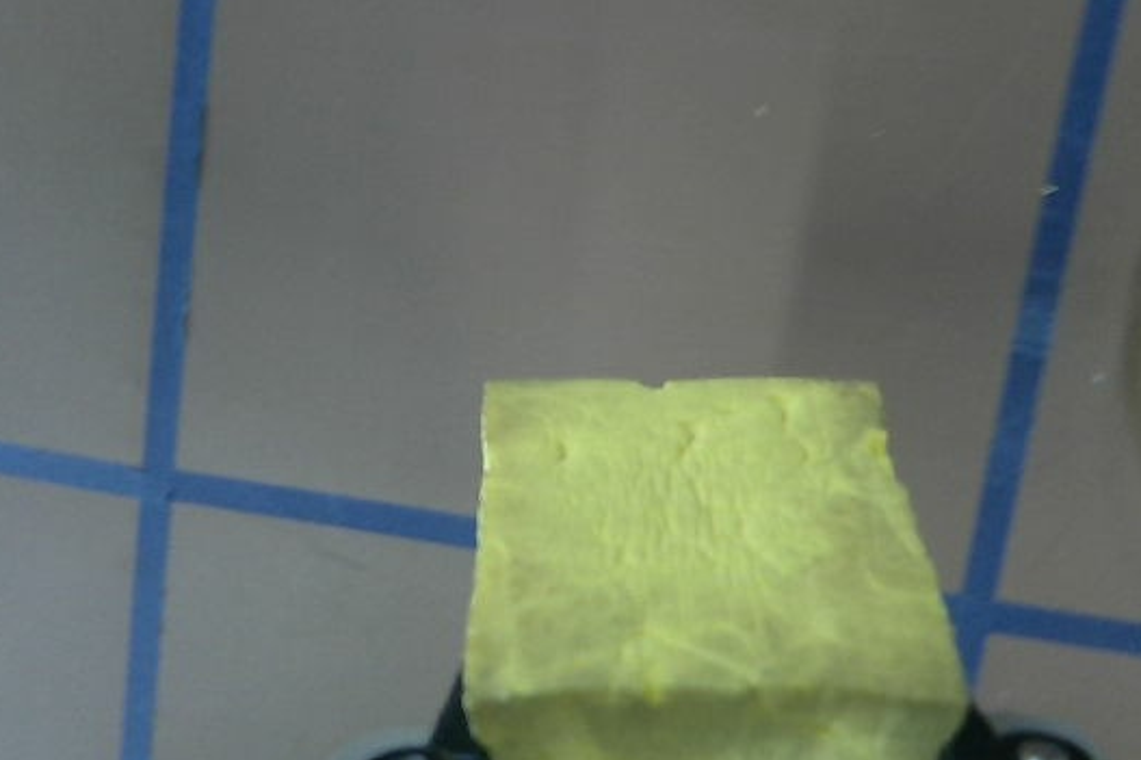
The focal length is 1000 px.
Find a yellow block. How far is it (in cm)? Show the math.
Location: (702, 596)
Endpoints: (473, 595), (940, 595)
Size in pixels = 940 - 473 = 467 px
Real size ≈ 6.0 cm
Depth = focal length · real size / size in pixels = 1000 · 6.0 / 467 = 12.8 cm
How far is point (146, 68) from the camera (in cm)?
28.0
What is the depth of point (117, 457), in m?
0.302
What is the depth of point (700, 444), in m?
0.149
